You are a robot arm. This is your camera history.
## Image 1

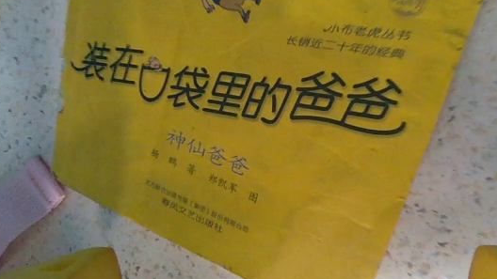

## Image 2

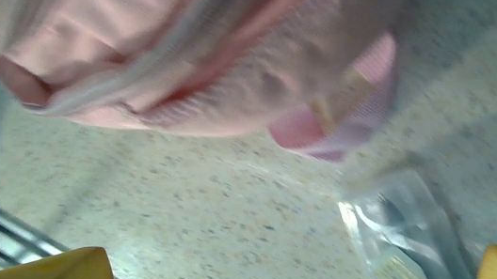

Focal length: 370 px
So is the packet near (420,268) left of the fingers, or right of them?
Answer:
Right.
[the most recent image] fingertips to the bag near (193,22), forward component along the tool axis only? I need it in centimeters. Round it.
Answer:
5 centimeters.
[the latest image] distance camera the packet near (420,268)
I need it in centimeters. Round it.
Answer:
17 centimeters.
